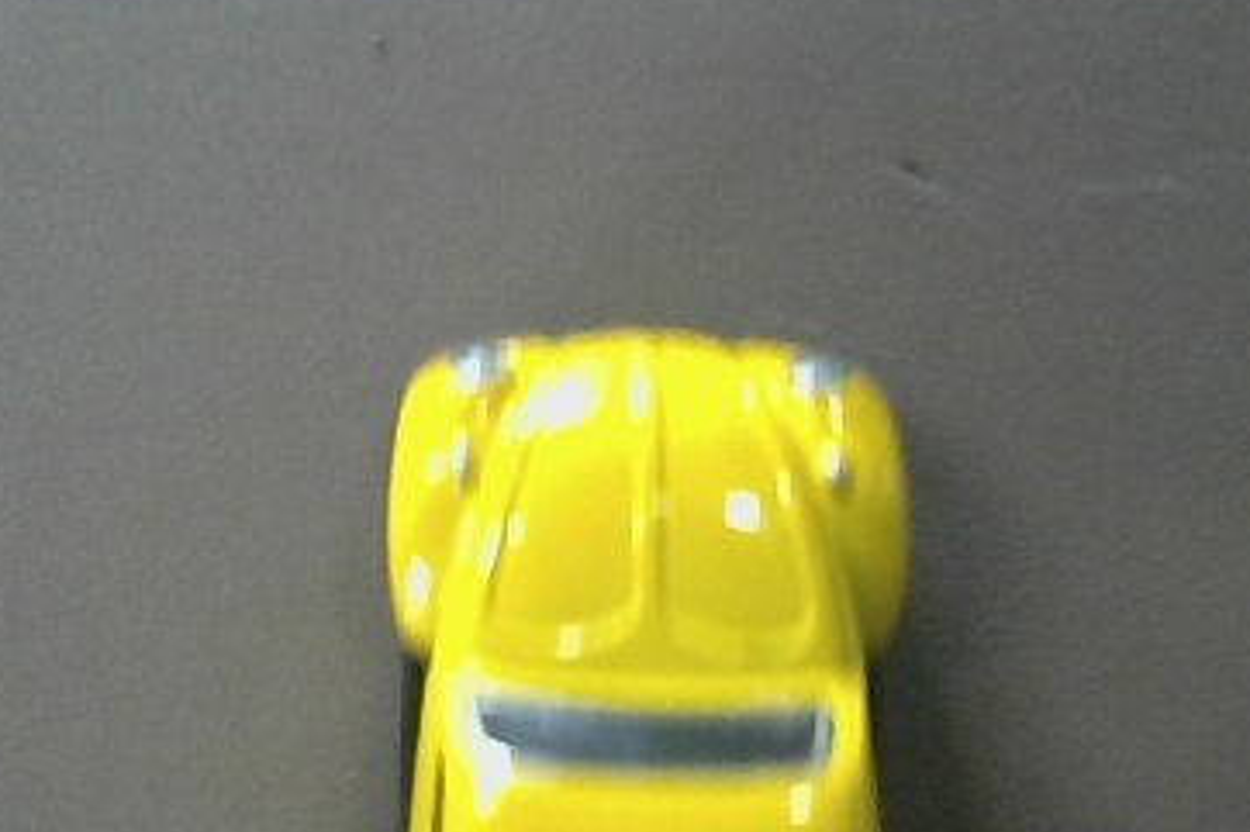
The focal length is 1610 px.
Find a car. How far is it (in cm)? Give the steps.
Position in the image: (647, 523)
Endpoints: (417, 730), (869, 736)
Span in pixels = √((869 − 417)² + (736 − 730)²) = 452 px
True span ≈ 3.6 cm
Distance from the camera = focal length × true span / span in pixels = 1610 × 3.6 / 452 = 12.8 cm
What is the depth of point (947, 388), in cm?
16.6
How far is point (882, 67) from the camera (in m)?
0.171
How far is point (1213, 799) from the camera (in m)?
0.160
